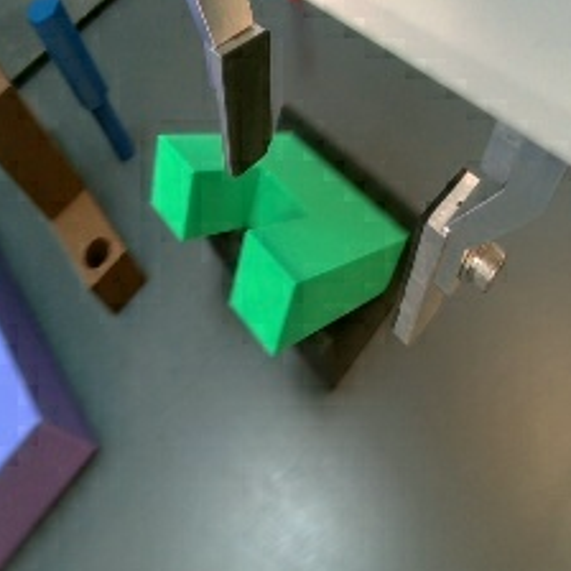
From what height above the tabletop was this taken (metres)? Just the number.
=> 0.230
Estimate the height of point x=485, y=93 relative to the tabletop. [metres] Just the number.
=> 0.178
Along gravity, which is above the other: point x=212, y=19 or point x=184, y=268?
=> point x=212, y=19
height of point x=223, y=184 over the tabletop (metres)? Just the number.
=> 0.076
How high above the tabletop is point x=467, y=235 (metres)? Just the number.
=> 0.141
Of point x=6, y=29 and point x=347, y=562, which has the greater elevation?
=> point x=6, y=29
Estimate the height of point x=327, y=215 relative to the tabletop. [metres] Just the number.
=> 0.059
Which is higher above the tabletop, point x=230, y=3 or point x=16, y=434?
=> point x=230, y=3
